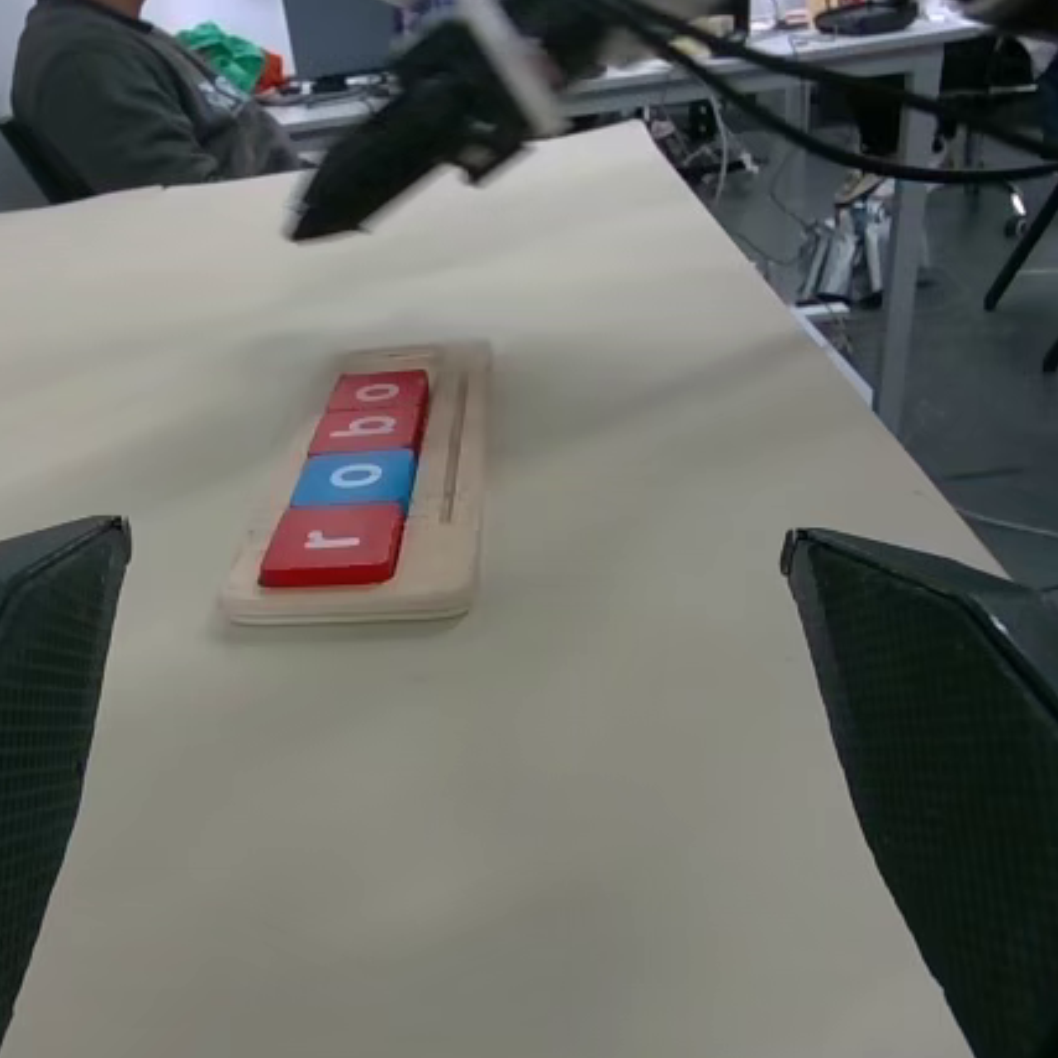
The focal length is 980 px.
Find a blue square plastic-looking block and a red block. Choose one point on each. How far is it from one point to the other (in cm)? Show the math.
Blue square plastic-looking block: at (335, 479), depth ~ 24.9 cm
Red block: at (325, 546), depth ~ 21.9 cm
Difference across the image ~ 1.5 cm
Depth difference = 24.9 - 21.9 = 3.0 cm
Distance = sqrt(difference across the image**2 + depth difference**2) = sqrt(1.5**2 + 3.0**2) = 3.4 cm
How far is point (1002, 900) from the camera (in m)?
0.07
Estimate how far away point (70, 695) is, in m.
0.08
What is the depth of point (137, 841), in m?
0.13
